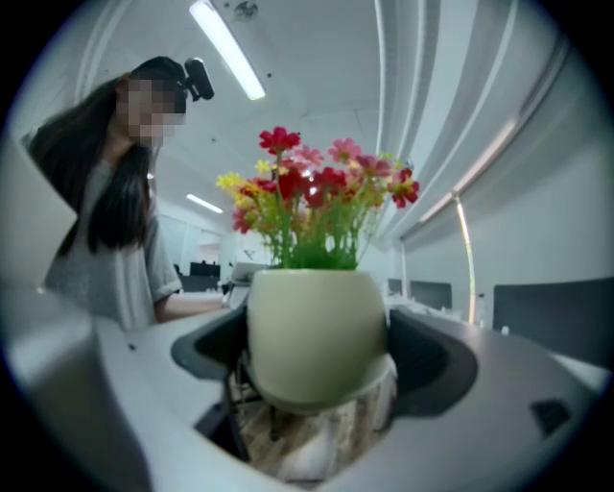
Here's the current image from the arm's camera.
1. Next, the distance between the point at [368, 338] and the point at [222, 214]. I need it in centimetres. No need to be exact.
594 cm.
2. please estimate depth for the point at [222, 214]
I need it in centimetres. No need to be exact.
490 cm.
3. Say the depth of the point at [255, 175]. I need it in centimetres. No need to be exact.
324 cm.
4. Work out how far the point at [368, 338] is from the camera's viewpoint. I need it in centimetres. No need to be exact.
6 cm.
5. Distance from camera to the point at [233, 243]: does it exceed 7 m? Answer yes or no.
No.
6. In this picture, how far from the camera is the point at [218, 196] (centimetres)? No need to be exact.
416 cm.
